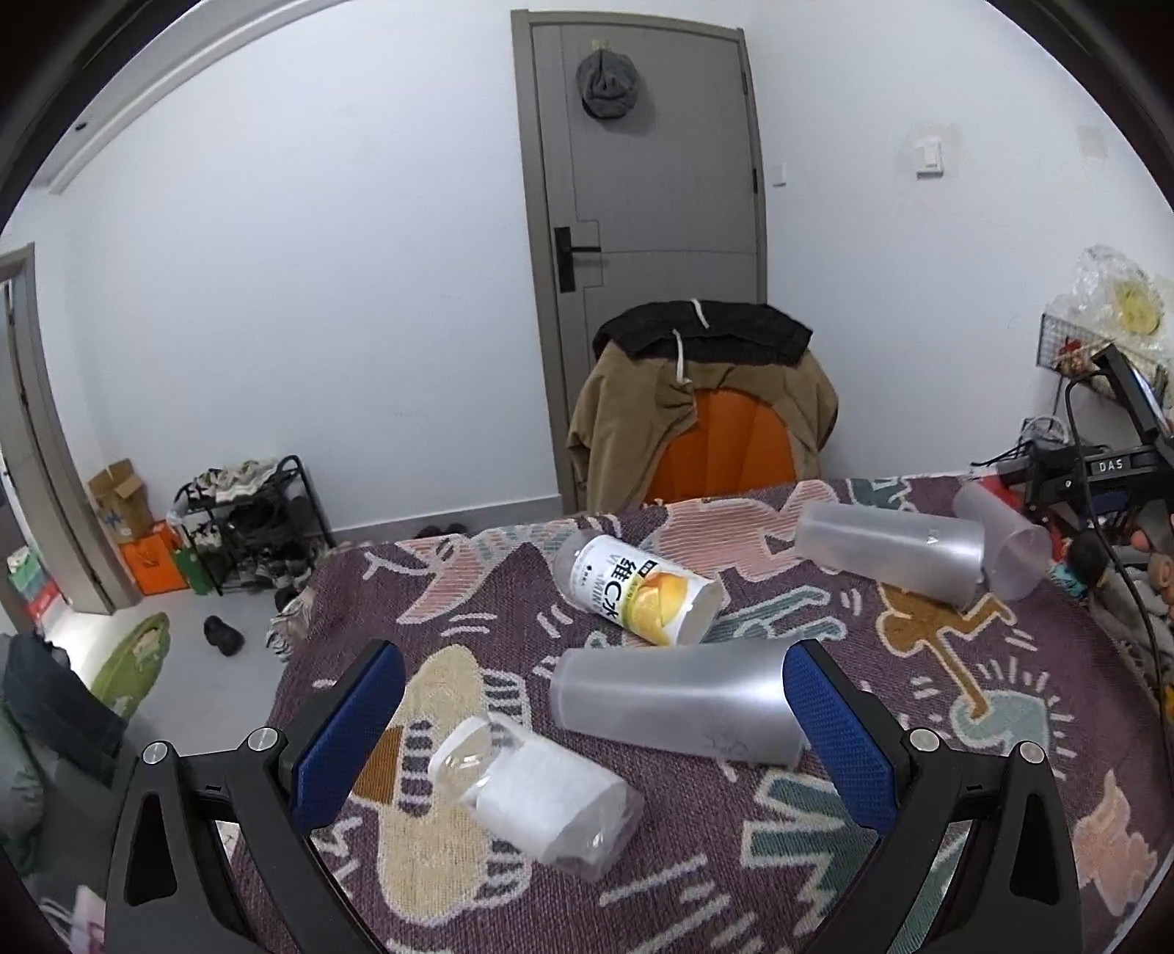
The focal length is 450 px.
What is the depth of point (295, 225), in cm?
109.7
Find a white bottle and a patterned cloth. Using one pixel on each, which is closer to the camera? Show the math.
White bottle: pixel (646, 594), depth ≈ 31.9 cm
Patterned cloth: pixel (739, 856), depth ≈ 19.4 cm
Depths: 19.4 < 31.9
Closer: patterned cloth
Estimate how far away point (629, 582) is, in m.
0.329
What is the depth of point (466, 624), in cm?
37.8
